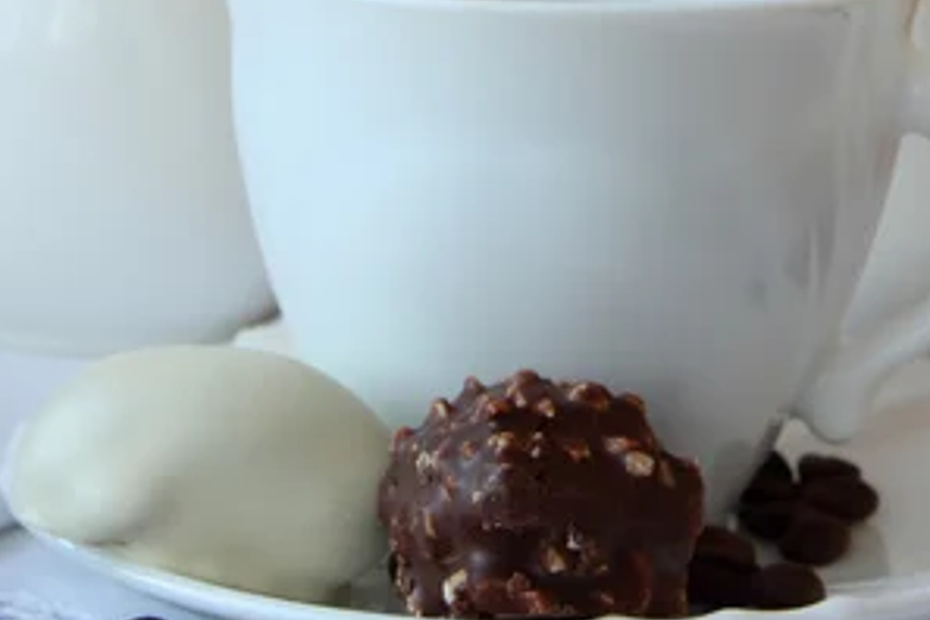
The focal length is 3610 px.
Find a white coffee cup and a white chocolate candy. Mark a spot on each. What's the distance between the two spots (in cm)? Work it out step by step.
White coffee cup: at (609, 158), depth ~ 43.2 cm
White chocolate candy: at (208, 468), depth ~ 42.1 cm
Difference in the image plane ~ 5.9 cm
Depth difference = 43.2 - 42.1 = 1.1 cm
Distance = sqrt(difference in the image plane**2 + depth difference**2) = sqrt(5.9**2 + 1.1**2) = 6.0 cm
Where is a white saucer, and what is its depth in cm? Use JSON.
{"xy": [900, 571], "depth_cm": 43.4}
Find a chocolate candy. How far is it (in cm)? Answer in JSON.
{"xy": [540, 508], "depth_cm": 40.7}
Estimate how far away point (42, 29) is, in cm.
52.3
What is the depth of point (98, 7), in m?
0.523
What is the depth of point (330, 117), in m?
0.443
